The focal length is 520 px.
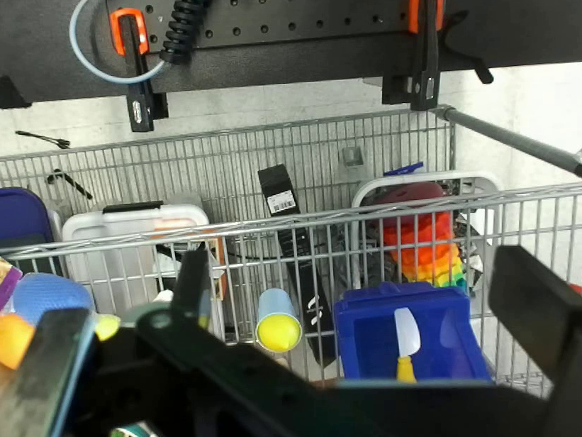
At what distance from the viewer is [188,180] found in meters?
1.227

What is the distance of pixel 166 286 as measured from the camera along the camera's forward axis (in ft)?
3.247

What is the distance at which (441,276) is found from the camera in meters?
1.057

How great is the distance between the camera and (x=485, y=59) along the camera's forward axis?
50.3cm

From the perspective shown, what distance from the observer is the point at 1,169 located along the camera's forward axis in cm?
122.1

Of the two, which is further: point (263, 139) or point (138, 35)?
point (263, 139)

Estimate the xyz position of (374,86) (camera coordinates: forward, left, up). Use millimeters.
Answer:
(1248, -197, 313)

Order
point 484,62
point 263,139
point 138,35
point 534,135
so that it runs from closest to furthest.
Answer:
point 138,35
point 484,62
point 263,139
point 534,135

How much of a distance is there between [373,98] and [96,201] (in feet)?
2.357

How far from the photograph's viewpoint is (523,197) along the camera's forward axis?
0.604 metres

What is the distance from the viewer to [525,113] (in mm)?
1299

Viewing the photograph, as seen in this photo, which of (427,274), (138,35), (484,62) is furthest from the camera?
(427,274)

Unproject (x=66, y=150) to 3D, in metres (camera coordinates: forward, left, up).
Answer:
(1.207, 0.535, 0.163)

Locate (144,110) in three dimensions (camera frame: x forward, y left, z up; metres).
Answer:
(0.464, 0.134, 0.098)

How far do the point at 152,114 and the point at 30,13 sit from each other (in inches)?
5.64

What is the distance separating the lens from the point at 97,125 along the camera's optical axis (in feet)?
4.008

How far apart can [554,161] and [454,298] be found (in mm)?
347

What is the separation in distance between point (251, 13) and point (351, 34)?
95mm

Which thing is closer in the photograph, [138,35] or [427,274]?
[138,35]

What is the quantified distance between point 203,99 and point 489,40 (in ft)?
2.737

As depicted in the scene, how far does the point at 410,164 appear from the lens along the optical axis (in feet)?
4.014

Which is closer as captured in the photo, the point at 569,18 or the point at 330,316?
the point at 569,18

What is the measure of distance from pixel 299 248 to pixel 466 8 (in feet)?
2.250
